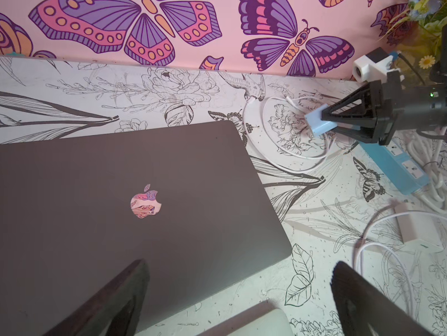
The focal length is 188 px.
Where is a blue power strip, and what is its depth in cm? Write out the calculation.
Pixel: (399, 166)
Endpoints: (383, 172), (405, 152)
Size in the image = √((405 - 383)² + (172 - 152)²) = 30 px
Physical size ≈ 5.8 cm
Depth = focal length × physical size / size in the image = 188 × 5.8 / 30 = 36.3 cm
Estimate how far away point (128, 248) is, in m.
0.186
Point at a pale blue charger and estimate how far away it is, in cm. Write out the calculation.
Pixel: (314, 124)
Endpoints: (315, 109), (326, 131)
Size in the image = √((326 - 315)² + (131 - 109)²) = 25 px
Physical size ≈ 4.1 cm
Depth = focal length × physical size / size in the image = 188 × 4.1 / 25 = 30.8 cm
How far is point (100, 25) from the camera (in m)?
0.326
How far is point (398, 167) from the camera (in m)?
0.349
